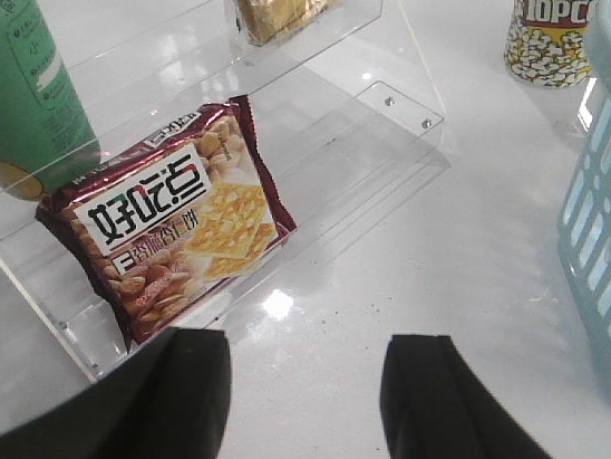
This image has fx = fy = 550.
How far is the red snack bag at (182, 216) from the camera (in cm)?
36.3
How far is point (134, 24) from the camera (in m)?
0.637
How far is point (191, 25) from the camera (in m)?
0.632
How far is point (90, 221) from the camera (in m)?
0.312
